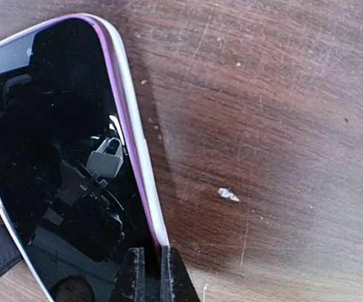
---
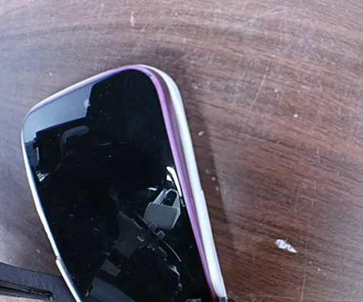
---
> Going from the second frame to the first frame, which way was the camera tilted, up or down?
down
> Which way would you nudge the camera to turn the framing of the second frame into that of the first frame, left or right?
right
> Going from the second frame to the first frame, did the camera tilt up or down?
down
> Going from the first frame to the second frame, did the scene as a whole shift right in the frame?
yes
